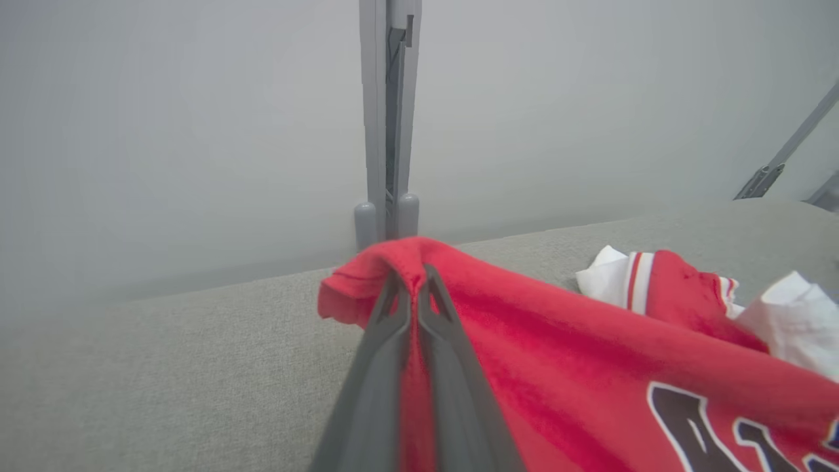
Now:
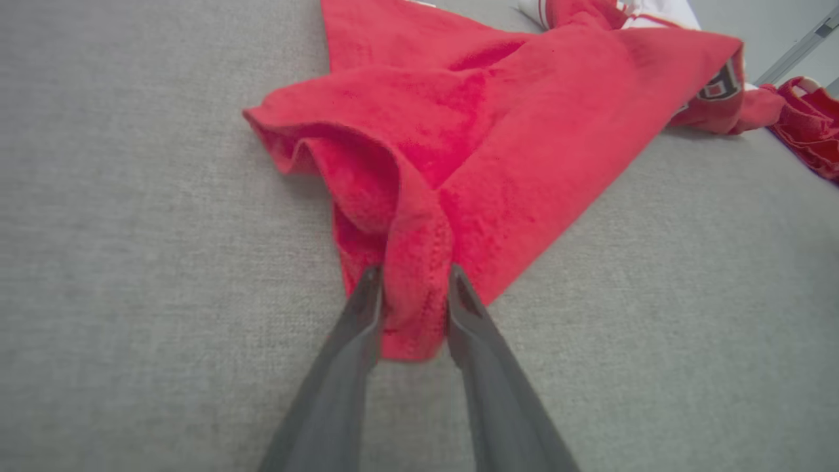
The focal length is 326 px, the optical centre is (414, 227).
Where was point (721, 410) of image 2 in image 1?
out of view
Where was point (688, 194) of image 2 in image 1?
out of view
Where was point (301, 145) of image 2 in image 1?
moved
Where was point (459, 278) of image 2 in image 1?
moved
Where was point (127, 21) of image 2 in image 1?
out of view
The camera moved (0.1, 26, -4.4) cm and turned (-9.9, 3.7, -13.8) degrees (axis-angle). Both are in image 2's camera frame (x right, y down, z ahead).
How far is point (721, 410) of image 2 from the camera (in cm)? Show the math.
In image 1: out of view, so can't triangulate
Depth by eye ≈ 11.6 cm
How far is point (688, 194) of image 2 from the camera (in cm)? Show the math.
In image 1: out of view, so can't triangulate
Depth by eye ≈ 18.1 cm
